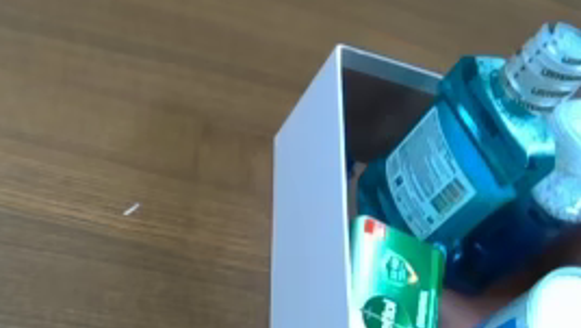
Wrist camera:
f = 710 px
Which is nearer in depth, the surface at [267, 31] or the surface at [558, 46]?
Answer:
The surface at [558, 46]
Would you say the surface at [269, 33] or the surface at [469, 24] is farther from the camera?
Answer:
The surface at [469, 24]
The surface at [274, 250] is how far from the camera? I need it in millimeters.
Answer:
425 mm
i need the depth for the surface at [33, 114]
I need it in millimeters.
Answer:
411 mm
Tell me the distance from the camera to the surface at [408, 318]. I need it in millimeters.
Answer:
372 mm
